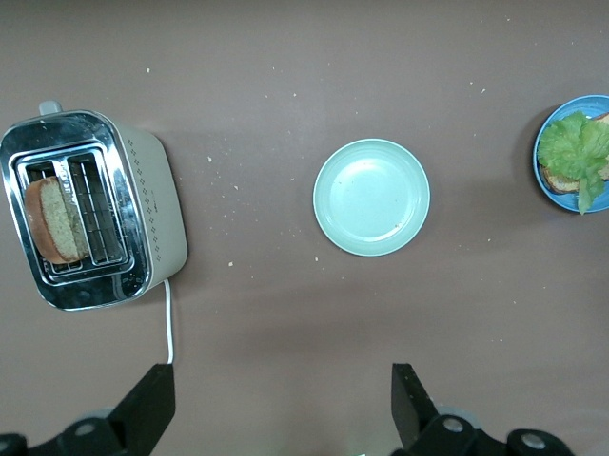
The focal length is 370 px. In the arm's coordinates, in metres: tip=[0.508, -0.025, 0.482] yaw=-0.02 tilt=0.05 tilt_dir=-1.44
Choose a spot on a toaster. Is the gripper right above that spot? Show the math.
Toaster: at (108, 163)
Where the gripper would land: (299, 230)
Offset right in the image ≈ -0.229 m
Offset up in the image ≈ 0.111 m
Image right, in the arm's axes = (cos(yaw), sin(yaw)) = (cos(-0.02), sin(-0.02)) = (1.000, -0.020)
Image up, in the arm's axes = (-sin(yaw), cos(yaw)) = (0.020, 1.000)
Move = offset right · image right + offset up · image up = -0.229 · (1.000, -0.020) + 0.111 · (0.020, 1.000) = (-0.227, 0.116) m
Target = tip + move = (0.508, -0.025) + (-0.227, 0.116) = (0.281, 0.091) m
Length of the move = √((-0.227)² + 0.116²) = 0.255 m
Lined up (within 0.02 m)? 0.255 ≥ 0.02, so no
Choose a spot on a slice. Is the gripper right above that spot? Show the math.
Slice: at (53, 220)
Where the gripper would land: (299, 230)
Offset right in the image ≈ -0.281 m
Offset up in the image ≈ 0.046 m
Image right, in the arm's axes = (cos(yaw), sin(yaw)) = (cos(-0.02), sin(-0.02)) = (1.000, -0.020)
Image up, in the arm's axes = (-sin(yaw), cos(yaw)) = (0.020, 1.000)
Move = offset right · image right + offset up · image up = -0.281 · (1.000, -0.020) + 0.046 · (0.020, 1.000) = (-0.280, 0.052) m
Target = tip + move = (0.508, -0.025) + (-0.280, 0.052) = (0.228, 0.027) m
Length of the move = √((-0.280)² + 0.052²) = 0.285 m
Lined up (within 0.02 m)? 0.285 ≥ 0.02, so no
